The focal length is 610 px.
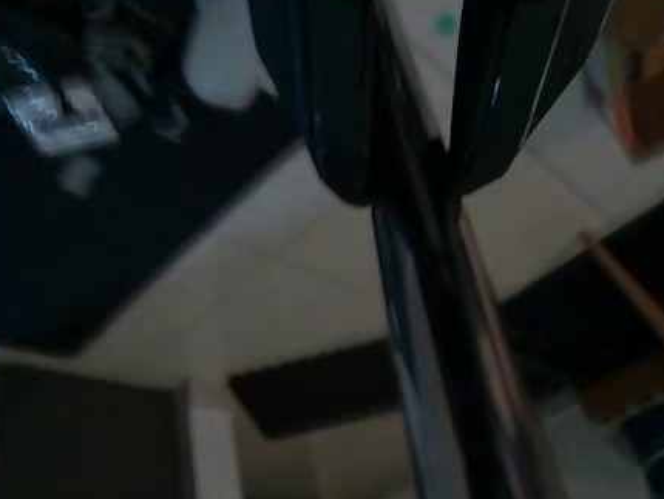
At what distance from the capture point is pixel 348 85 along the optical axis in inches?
2.95

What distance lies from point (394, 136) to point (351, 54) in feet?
0.105

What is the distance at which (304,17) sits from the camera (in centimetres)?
6.7

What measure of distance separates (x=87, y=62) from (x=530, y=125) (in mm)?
804

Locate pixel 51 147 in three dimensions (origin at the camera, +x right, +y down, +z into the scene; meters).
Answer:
(-0.395, -0.143, 0.880)

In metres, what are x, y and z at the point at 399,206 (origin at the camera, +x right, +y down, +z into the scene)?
(0.010, -0.007, 0.096)

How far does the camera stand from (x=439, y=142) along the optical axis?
104mm

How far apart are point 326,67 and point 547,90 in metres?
0.030

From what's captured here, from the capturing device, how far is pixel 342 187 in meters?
0.099

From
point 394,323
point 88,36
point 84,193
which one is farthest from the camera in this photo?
point 84,193

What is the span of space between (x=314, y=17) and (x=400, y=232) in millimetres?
37

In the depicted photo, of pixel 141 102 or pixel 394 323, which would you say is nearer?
pixel 394 323

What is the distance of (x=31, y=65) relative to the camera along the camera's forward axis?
76.1 centimetres

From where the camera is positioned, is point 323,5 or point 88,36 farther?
point 88,36

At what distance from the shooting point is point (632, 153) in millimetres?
976

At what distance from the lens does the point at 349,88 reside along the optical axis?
76 mm

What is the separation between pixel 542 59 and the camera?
2.87 inches

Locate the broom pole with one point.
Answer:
[453,397]
